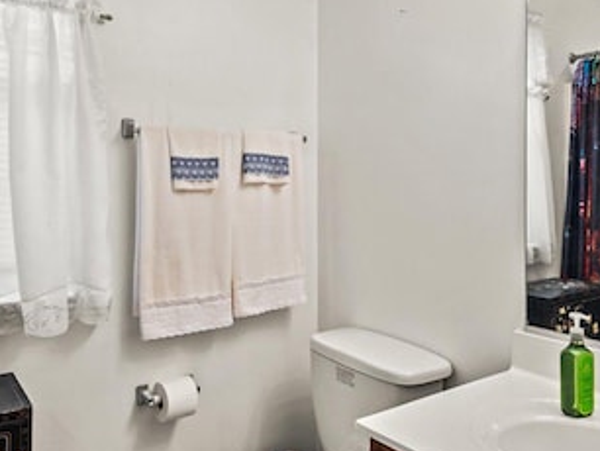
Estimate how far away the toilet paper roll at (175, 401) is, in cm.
177.1
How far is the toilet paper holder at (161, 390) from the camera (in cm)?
179.1
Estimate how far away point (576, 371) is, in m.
1.216
